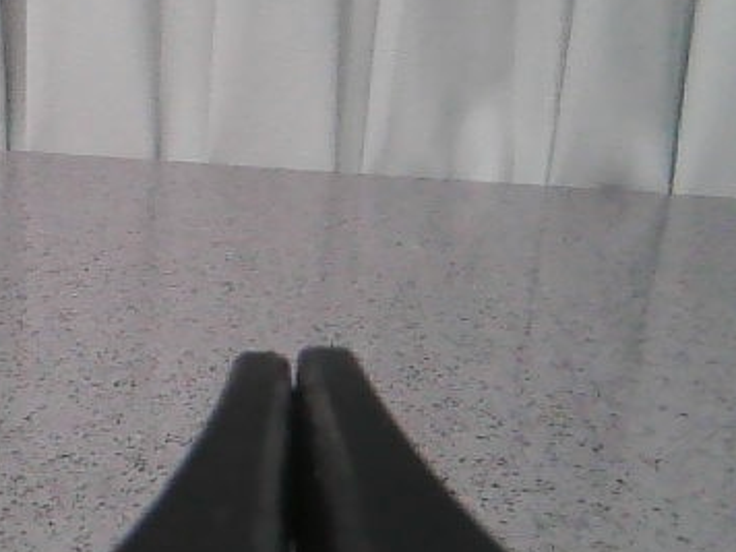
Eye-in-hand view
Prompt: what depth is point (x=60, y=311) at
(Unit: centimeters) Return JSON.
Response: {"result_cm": 48.6}

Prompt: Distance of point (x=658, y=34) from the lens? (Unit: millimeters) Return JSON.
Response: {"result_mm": 764}

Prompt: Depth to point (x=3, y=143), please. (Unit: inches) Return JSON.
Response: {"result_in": 29.2}

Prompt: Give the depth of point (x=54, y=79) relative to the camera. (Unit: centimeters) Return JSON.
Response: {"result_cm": 72.9}

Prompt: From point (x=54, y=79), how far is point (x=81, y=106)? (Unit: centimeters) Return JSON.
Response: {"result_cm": 2.8}

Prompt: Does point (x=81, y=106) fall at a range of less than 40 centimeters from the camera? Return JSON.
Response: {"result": false}

